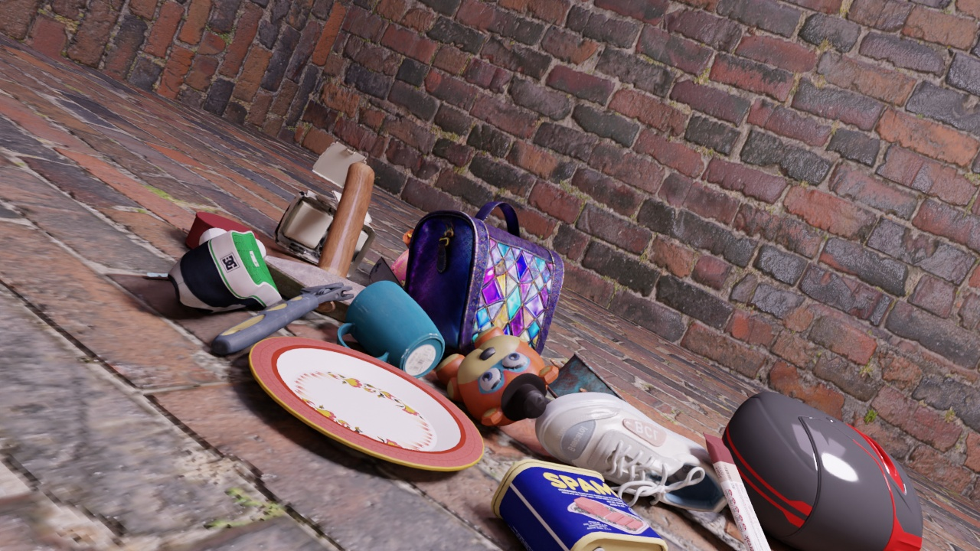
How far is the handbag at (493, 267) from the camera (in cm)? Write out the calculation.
Edges: (404, 276), (563, 276)
Real size: about 22.1 cm
Apparent size = 563 - 404 = 159 px
Focal length: about 700 px
Distance from the camera = focal length * real size / apparent size = 700 * 22.1 / 159 = 97.3 cm
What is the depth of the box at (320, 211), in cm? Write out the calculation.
Edges: (365, 155), (303, 259)
Real size: about 20.0 cm
Apparent size = sqrt((365 - 303)^2 + (259 - 155)^2) = 121 px
Distance from the camera = focal length * real size / apparent size = 700 * 20.0 / 121 = 115.7 cm
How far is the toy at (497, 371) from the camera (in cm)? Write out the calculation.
Edges: (454, 353), (535, 418)
Real size: about 11.8 cm
Apparent size = sqrt((535 - 454)^2 + (418 - 353)^2) = 104 px
Distance from the camera = focal length * real size / apparent size = 700 * 11.8 / 104 = 79.4 cm
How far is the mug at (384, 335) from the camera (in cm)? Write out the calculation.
Edges: (348, 307), (444, 349)
Real size: about 12.1 cm
Apparent size = sqrt((444 - 348)^2 + (349 - 307)^2) = 105 px
Distance from the camera = focal length * real size / apparent size = 700 * 12.1 / 105 = 80.7 cm
